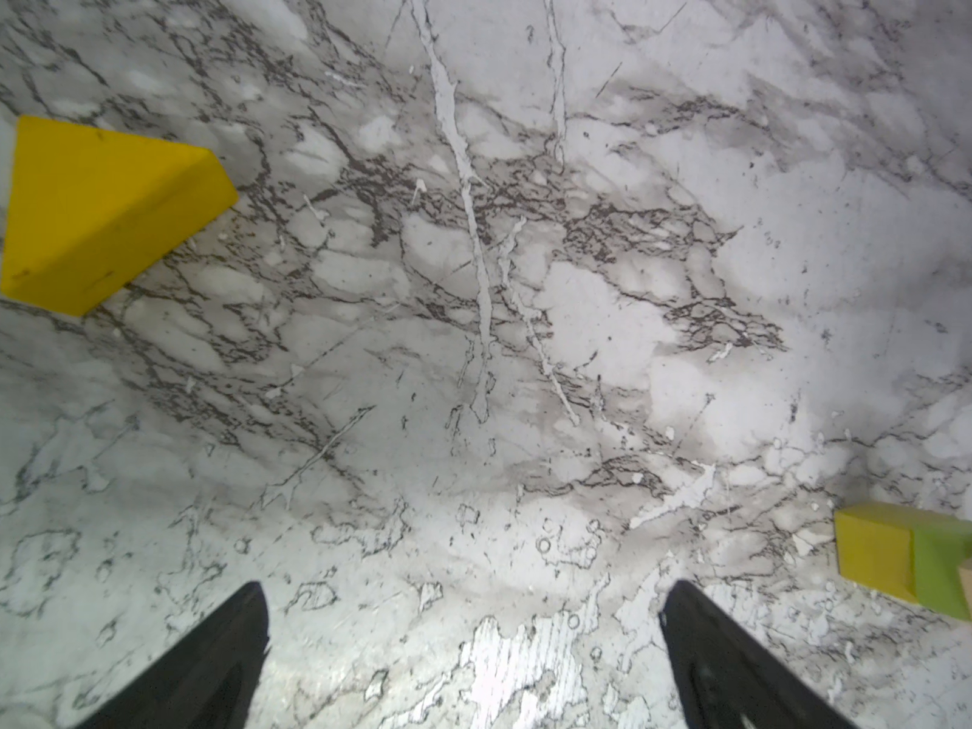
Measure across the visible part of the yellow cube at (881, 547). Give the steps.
True size ~ 3.7 cm
Edge pixels: (867, 585), (897, 505)
Size in pixels = sqrt((897 - 867)**2 + (585 - 505)**2) = 85 px
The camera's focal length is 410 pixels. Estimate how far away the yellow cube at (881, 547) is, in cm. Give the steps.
Distance from the camera = focal length * true size / size in pixels = 410 * 3.7 / 85 = 17.8 cm
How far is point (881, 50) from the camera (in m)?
0.220
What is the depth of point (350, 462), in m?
0.141
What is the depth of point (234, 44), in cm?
13.8
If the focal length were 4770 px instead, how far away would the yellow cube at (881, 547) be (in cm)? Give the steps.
Distance from the camera = focal length * true size / size in pixels = 4770 * 3.7 / 85 = 207.6 cm
